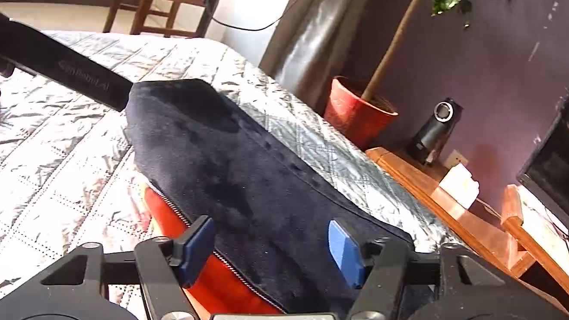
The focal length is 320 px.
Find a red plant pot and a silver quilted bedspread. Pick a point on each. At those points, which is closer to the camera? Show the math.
Red plant pot: pixel (358, 119), depth ≈ 100.6 cm
Silver quilted bedspread: pixel (51, 181), depth ≈ 22.7 cm
Compare the depths: 22.7 < 100.6
Closer to the camera: silver quilted bedspread
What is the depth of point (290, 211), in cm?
33.3
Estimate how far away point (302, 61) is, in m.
1.162
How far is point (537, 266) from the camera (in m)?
0.663
